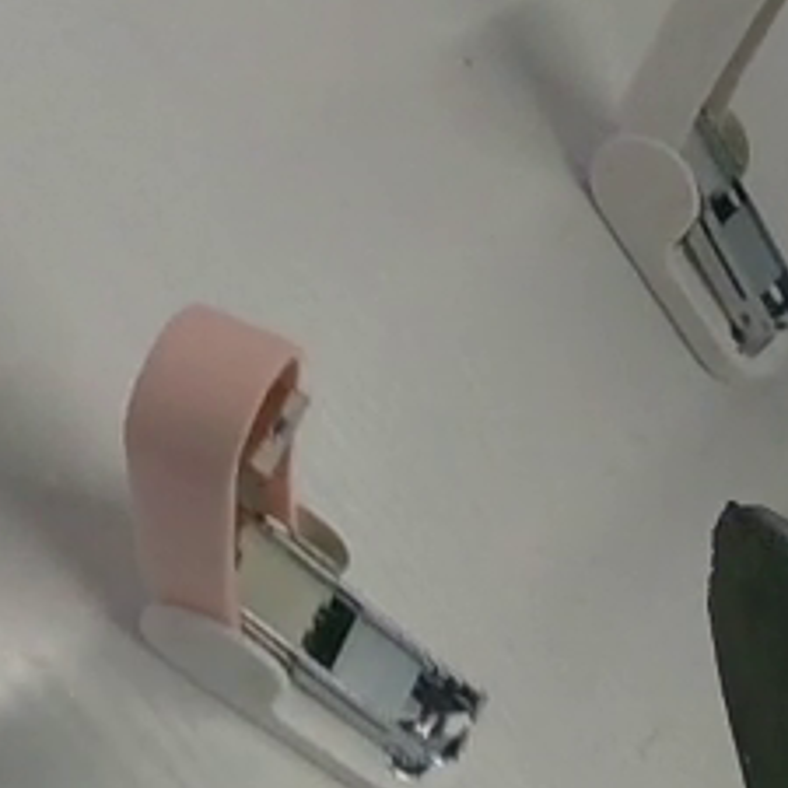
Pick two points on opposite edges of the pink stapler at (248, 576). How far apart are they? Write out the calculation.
Real size ≈ 3.4 cm
Edge pixels: (145, 632), (334, 531)
Apparent size = √((334 - 145)² + (632 - 531)²) = 214 px
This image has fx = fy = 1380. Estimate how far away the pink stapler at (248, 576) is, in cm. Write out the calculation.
Depth = focal length · real size / apparent size = 1380 · 3.4 / 214 = 21.9 cm
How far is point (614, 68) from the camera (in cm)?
32.5
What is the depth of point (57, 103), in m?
0.245
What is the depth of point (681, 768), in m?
0.277
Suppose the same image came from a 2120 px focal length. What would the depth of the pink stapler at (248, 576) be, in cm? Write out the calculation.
Depth = focal length · real size / apparent size = 2120 · 3.4 / 214 = 33.7 cm
